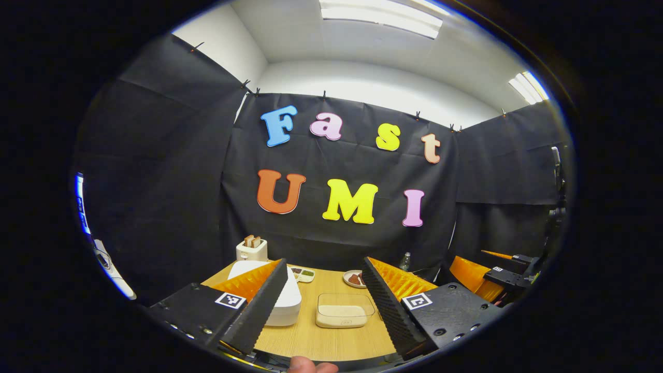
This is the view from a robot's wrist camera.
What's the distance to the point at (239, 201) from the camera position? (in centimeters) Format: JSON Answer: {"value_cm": 94.6}
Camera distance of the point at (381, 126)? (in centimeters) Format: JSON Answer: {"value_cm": 103.8}
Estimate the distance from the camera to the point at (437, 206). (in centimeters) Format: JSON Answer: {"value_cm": 94.4}
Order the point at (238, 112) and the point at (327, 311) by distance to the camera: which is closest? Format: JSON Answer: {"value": "point at (327, 311)"}
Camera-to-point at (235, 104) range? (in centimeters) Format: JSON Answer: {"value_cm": 87.3}
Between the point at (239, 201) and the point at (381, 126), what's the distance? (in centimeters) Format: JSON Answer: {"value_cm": 111.2}
